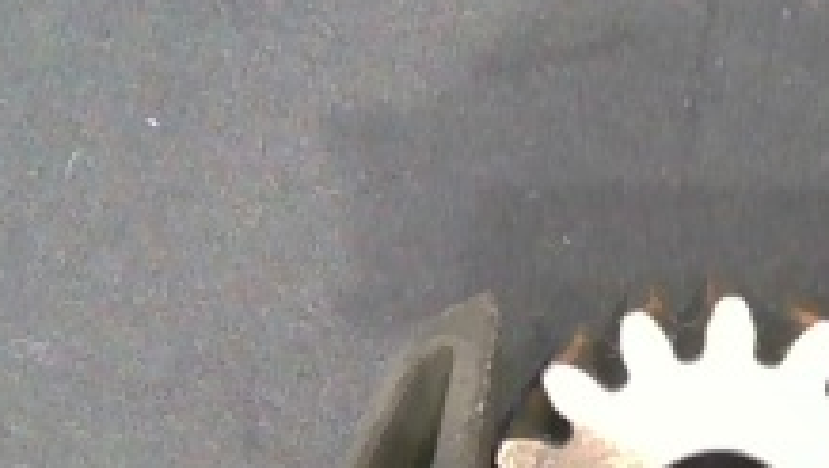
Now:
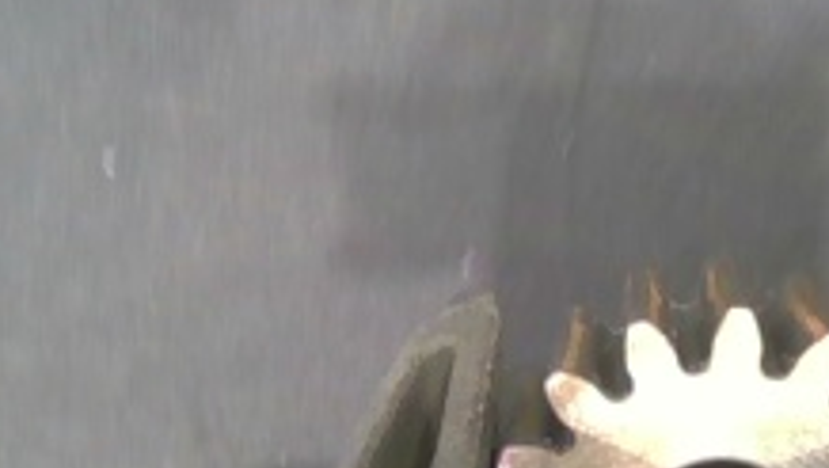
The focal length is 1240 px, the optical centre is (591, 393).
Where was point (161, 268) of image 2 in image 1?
[210, 244]
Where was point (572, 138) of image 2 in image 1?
[693, 95]
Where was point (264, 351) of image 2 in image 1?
[326, 343]
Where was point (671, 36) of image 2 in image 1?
out of view
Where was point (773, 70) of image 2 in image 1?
out of view
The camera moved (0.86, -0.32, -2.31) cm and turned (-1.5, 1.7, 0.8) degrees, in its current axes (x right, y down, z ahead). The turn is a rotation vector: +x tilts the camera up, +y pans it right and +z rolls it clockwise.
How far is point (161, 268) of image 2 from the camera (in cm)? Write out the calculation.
Same point in image 1: (210, 244)
Lens distortion: small
With the camera's turn undone = (210, 244) rotated by (1.5, -1.7, -0.8) degrees = (166, 215)
Disparity in y = 215 - 268 = -53 px
Pixels from centre = 215 - 393 = -178 px
Depth = (focal length * move down - pixels from centre * move ahead) / disparity = (1240 * (-0.32) - (-178) * (-2.31)) / (-53) = (-396.8 - 411.18) / (-53) = -807.98 / (-53) = 15.2 cm
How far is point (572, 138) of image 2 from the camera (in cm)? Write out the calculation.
Same point in image 1: (693, 95)
Lens distortion: small
With the camera's turn undone = (693, 95) rotated by (1.5, -1.7, -0.8) degrees = (652, 60)
Disparity in x = 652 - 572 = 80 px
Pixels from centre = 652 - 591 = 61 px
Depth = (focal length * move right - pixels from centre * move ahead) / disparity = (1240 * 0.86 - 61 * (-2.31)) / 80 = (1066.4 - (-140.91)) / 80 = 1207.31 / 80 = 15.1 cm
